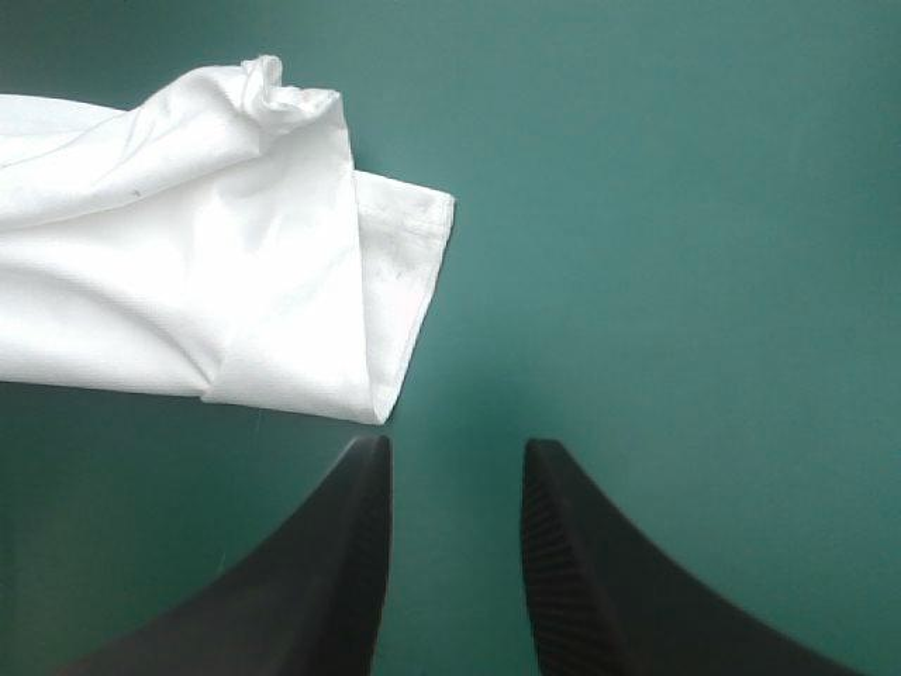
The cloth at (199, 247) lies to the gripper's left.
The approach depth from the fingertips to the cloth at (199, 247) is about 191 millimeters.
